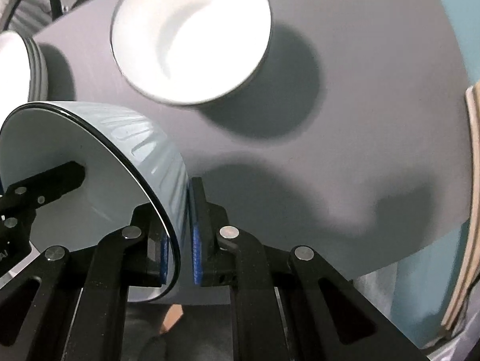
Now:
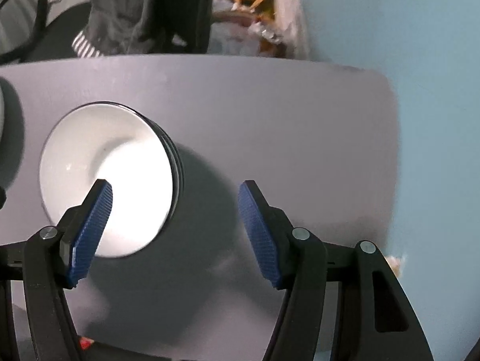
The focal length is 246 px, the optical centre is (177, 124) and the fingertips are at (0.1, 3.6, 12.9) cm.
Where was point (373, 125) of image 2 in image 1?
out of view
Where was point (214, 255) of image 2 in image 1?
[306, 116]
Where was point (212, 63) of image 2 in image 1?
out of view
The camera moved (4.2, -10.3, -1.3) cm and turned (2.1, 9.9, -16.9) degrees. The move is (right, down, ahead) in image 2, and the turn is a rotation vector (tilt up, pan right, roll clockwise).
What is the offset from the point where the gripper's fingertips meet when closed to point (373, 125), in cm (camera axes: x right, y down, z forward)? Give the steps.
In image 1: out of view, so can't triangulate
Depth ≈ 22.0 cm
Right of the camera ≈ 23.0 cm
Down from the camera ≈ 0.1 cm
Offset = (right, down, depth) − fingertips = (23.0, 0.1, 22.0) − (0.1, 3.6, 12.9) = (22.9, -3.5, 9.1) cm
Would the fingertips close on that exact spot? no
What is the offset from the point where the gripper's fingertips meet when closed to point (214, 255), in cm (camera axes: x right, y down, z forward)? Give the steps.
In image 1: (306, 116)
Lens distortion: too large to triangulate
Depth ≈ 22.9 cm
Right of the camera ≈ 3.9 cm
Down from the camera ≈ 13.6 cm
Offset = (right, down, depth) − fingertips = (3.9, 13.6, 22.9) − (0.1, 3.6, 12.9) = (3.8, 10.0, 10.0) cm
Would the fingertips close on that exact spot? no
